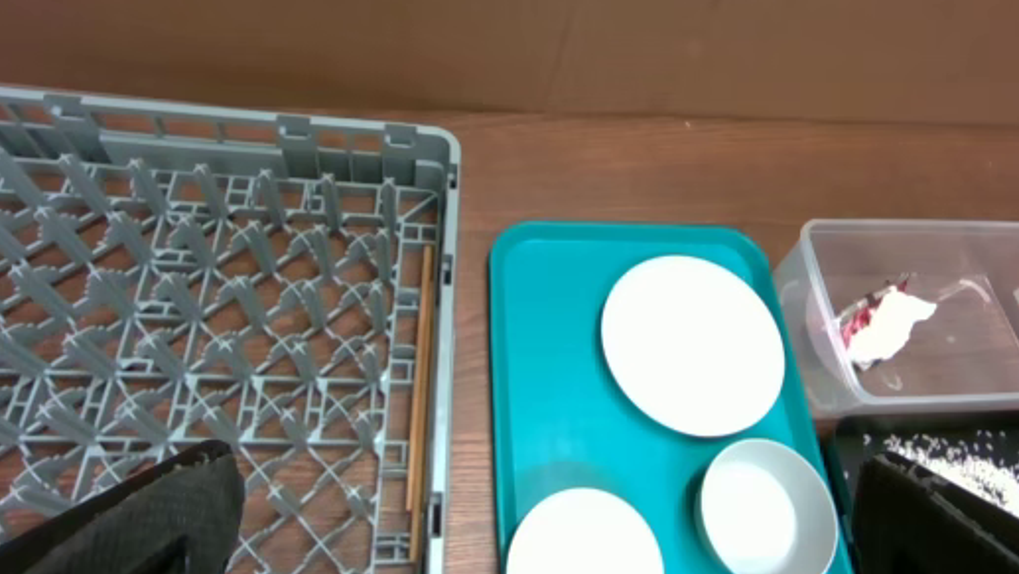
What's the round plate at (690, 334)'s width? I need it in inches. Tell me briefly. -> 7 in
